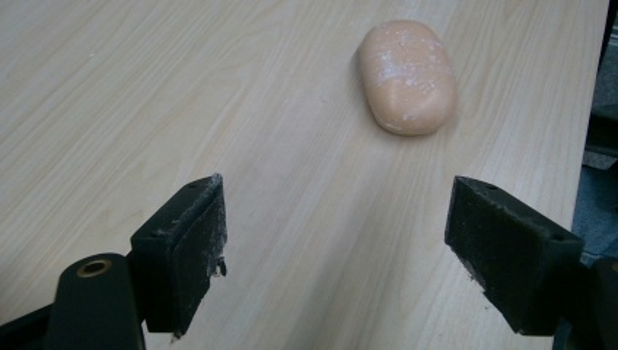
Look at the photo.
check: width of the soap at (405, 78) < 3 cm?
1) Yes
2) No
2) No
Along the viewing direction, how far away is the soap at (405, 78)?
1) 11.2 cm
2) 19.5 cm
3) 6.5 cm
2) 19.5 cm
